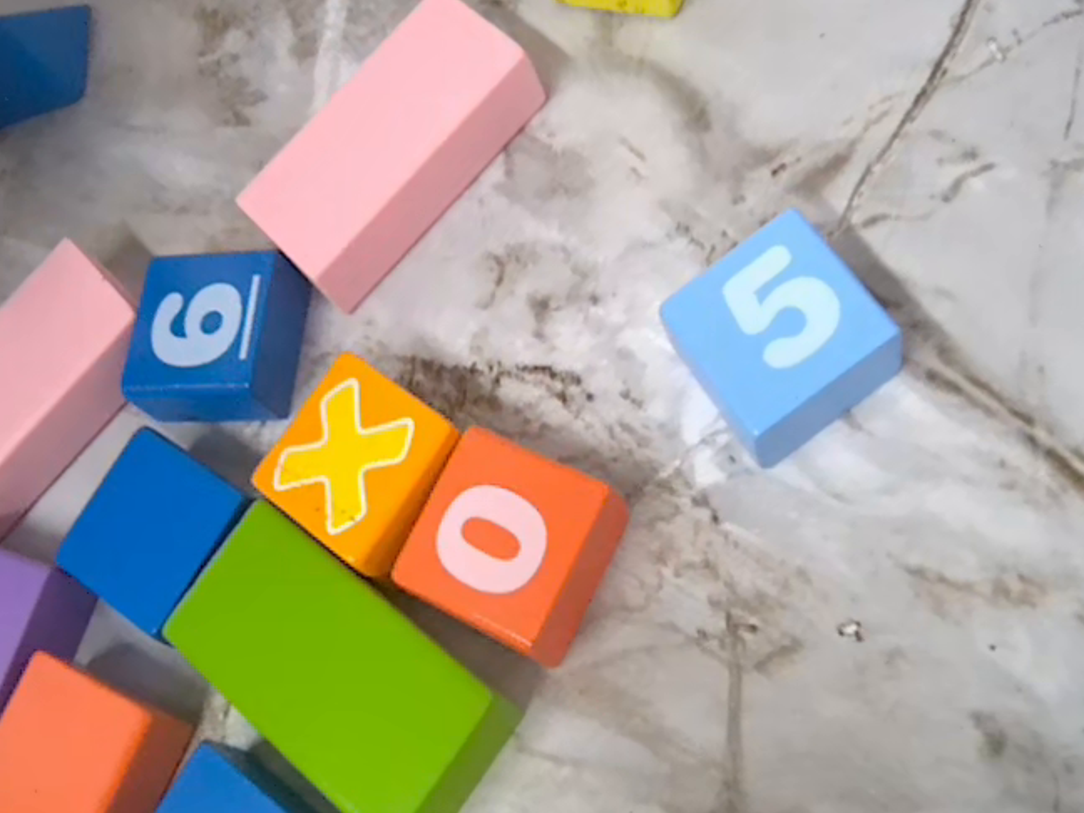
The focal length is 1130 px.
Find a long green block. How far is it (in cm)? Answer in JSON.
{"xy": [328, 671], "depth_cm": 18.9}
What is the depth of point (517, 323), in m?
0.219
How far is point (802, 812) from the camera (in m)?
0.177
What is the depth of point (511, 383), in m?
0.215
